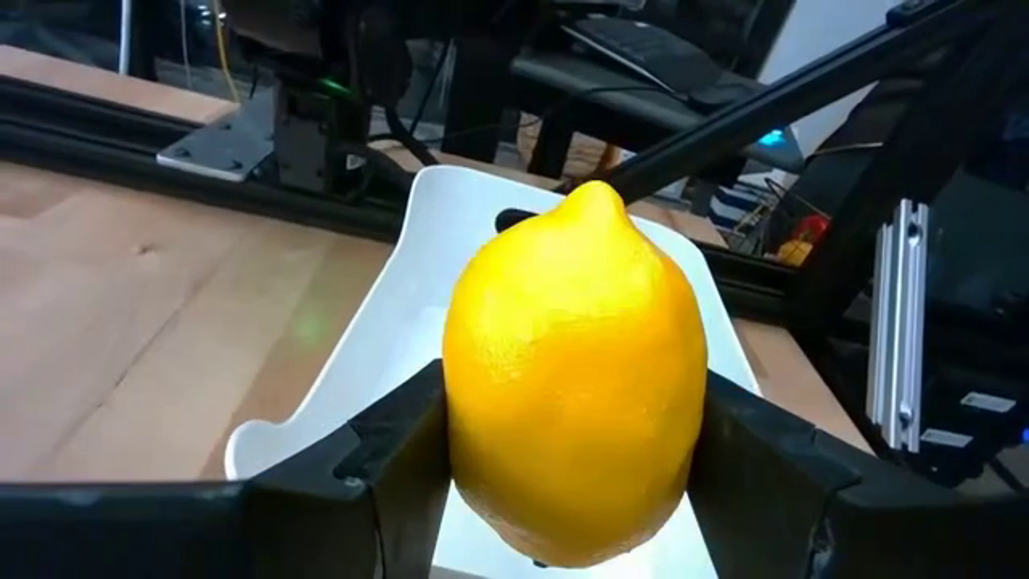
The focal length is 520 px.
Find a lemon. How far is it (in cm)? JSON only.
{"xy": [576, 351], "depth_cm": 7.9}
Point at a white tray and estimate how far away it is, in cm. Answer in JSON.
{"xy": [269, 443], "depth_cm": 11.9}
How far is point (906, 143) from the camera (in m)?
0.310
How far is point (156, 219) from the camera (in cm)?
29.2
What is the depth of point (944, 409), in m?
0.413
